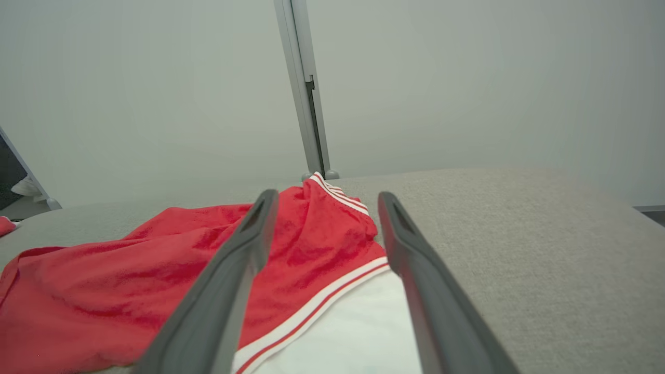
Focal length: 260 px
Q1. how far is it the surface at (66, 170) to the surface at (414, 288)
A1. about 116.3 centimetres

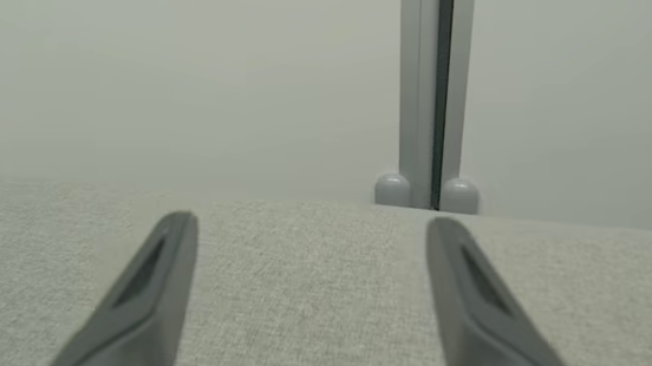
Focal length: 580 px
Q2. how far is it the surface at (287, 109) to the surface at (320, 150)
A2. about 5.7 centimetres

